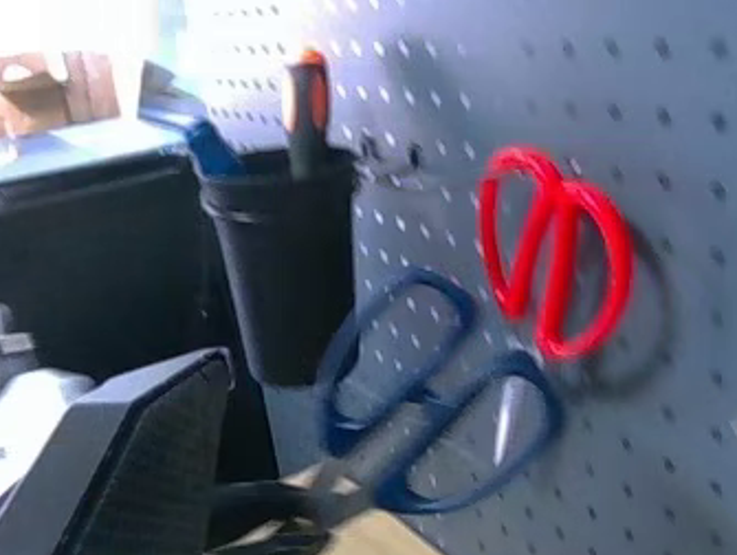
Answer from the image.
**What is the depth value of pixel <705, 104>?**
287 mm from the camera.

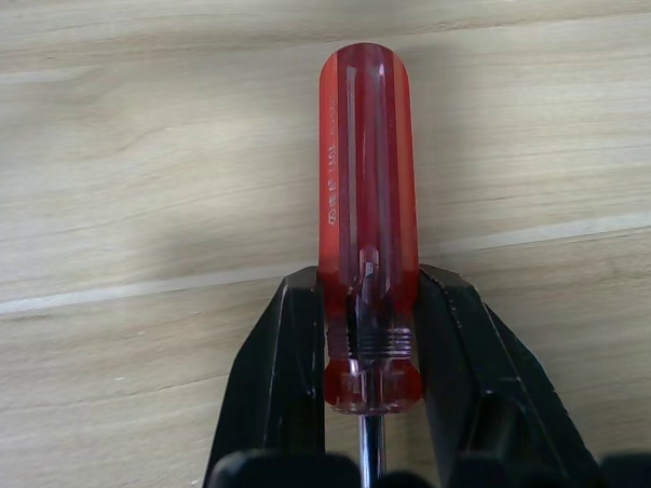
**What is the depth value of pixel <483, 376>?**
64 mm from the camera.

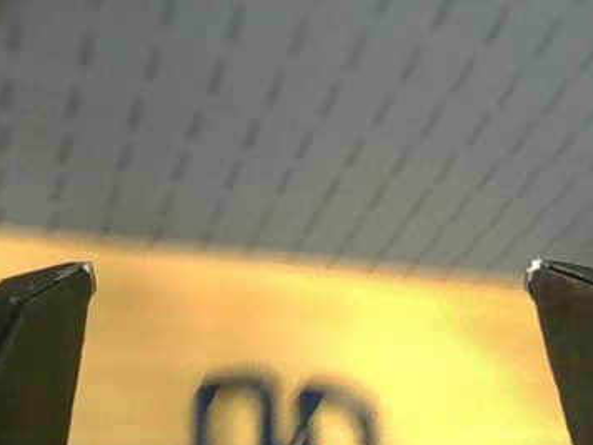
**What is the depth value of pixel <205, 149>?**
278 mm from the camera.

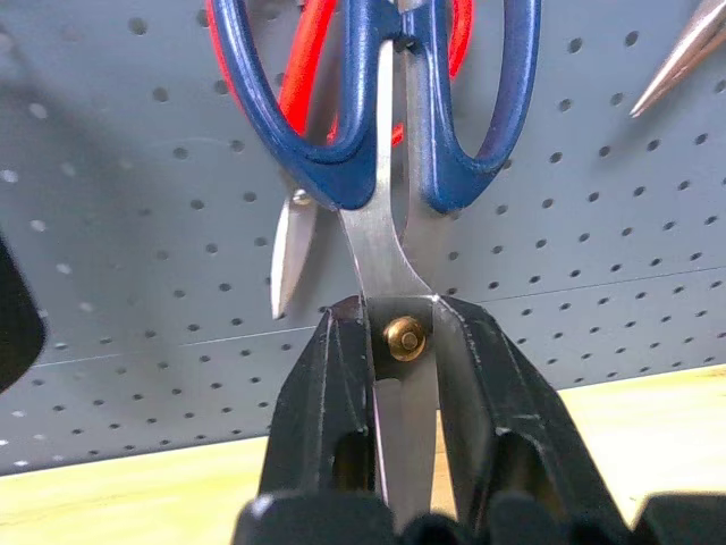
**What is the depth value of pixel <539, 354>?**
296 mm from the camera.

